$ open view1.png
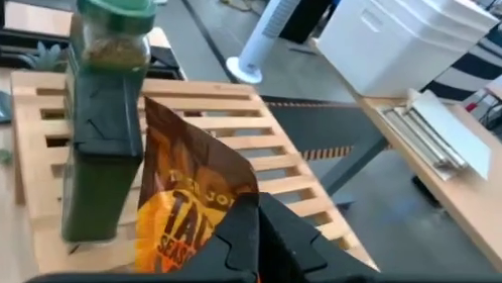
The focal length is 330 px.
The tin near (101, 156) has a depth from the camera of 13.7 centimeters.
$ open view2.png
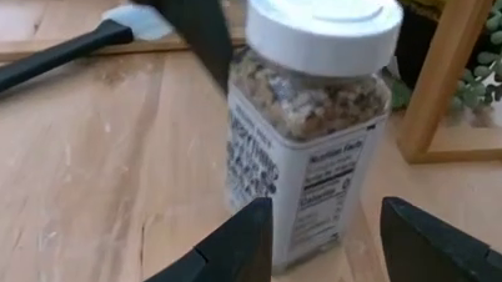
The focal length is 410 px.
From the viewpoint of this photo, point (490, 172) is 21.9 centimeters away.
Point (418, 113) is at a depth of 20.8 centimeters.
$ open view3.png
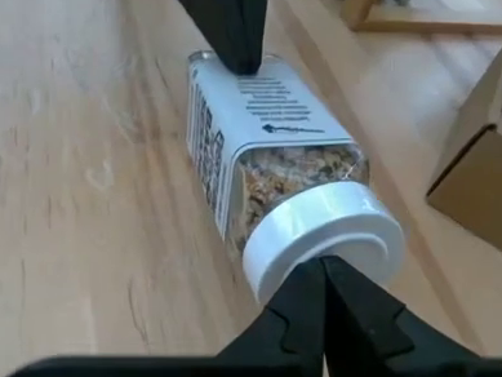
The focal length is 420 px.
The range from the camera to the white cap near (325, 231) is 10.1 centimeters.
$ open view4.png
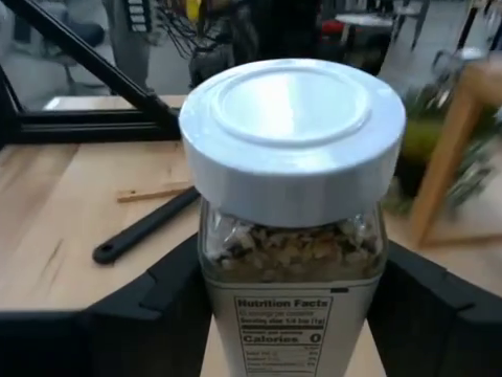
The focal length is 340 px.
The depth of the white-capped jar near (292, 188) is 5.8 centimeters.
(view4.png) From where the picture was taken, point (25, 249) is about 30.1 centimeters away.
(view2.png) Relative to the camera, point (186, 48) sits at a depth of 29.9 centimeters.
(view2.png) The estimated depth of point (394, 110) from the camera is 25.7 centimeters.
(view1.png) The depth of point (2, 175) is 34.6 centimeters.
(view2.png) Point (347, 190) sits 15.2 centimeters from the camera.
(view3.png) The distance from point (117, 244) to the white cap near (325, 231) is 9.6 centimeters.
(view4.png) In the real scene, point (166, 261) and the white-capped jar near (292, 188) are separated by 3.7 centimeters, point to point.
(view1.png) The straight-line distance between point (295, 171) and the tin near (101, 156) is 22.7 centimeters.
